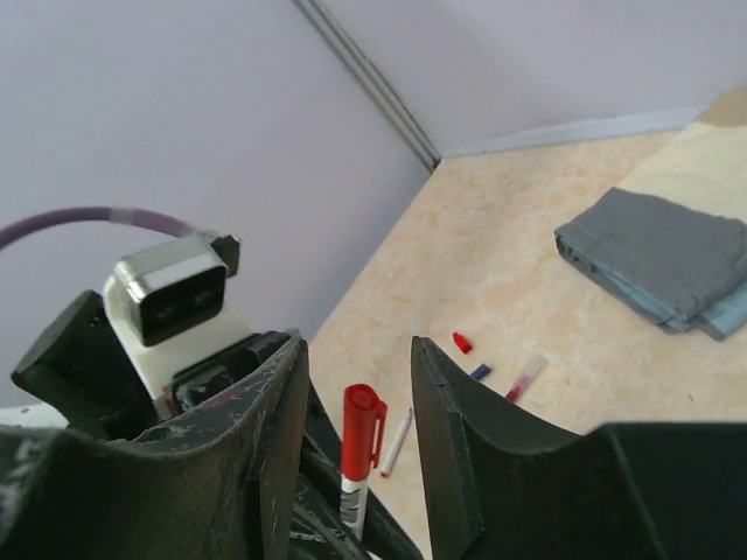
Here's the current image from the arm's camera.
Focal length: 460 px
depth reading for the red cap seen at 364,411 = 6 in
